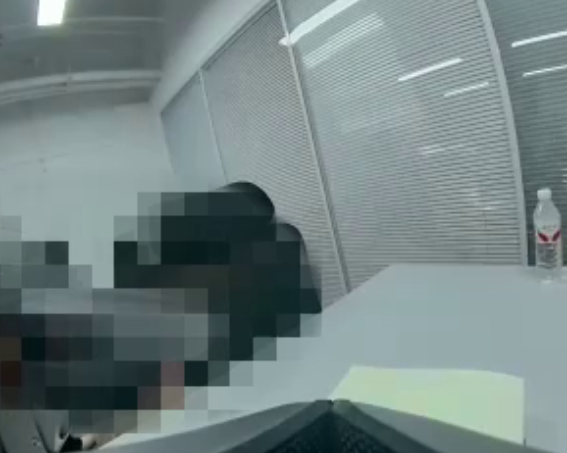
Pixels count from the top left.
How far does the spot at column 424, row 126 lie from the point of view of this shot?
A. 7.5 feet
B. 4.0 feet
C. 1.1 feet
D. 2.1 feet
B. 4.0 feet
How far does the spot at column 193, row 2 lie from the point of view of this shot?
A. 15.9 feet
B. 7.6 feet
B. 7.6 feet
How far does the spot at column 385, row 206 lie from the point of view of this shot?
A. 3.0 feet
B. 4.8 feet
B. 4.8 feet
